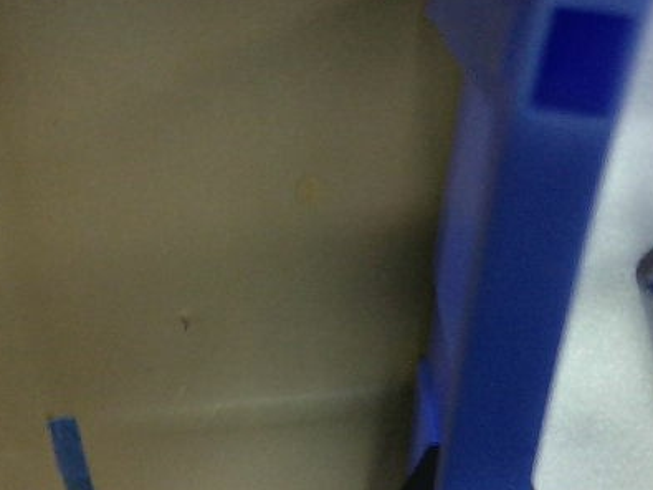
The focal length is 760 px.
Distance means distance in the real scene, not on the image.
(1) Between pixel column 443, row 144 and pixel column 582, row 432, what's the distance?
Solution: 3.7 inches
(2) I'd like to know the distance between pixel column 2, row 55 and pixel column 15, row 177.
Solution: 1.3 inches
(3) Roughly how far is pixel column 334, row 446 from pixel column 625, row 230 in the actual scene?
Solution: 4.5 inches
